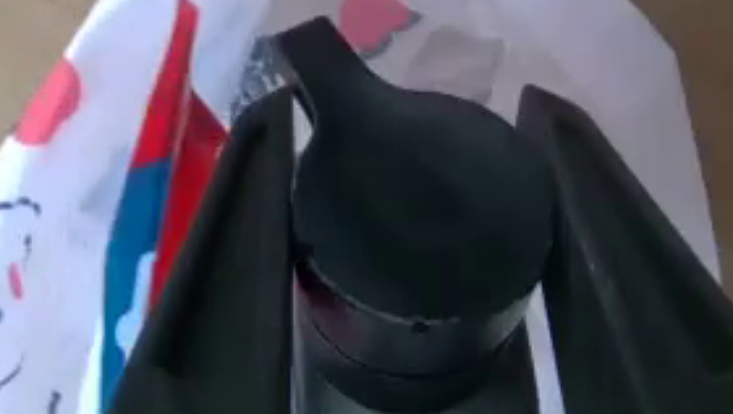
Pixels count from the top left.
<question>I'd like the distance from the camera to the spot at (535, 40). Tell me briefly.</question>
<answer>About 0.262 m from the camera.</answer>
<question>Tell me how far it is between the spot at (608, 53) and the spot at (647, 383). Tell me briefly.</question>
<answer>roughly 0.175 m</answer>
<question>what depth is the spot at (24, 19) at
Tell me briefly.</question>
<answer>Maybe 0.513 m.</answer>
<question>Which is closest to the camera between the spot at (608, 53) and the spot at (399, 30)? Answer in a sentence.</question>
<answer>The spot at (608, 53) sits closer.</answer>
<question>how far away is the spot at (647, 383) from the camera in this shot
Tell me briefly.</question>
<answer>0.079 m.</answer>
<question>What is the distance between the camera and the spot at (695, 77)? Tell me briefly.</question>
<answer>Roughly 0.322 m from the viewpoint.</answer>
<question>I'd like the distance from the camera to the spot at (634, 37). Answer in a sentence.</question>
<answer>The spot at (634, 37) sits about 0.232 m away.</answer>
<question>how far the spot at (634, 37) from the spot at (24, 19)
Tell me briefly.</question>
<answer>Roughly 0.404 m.</answer>
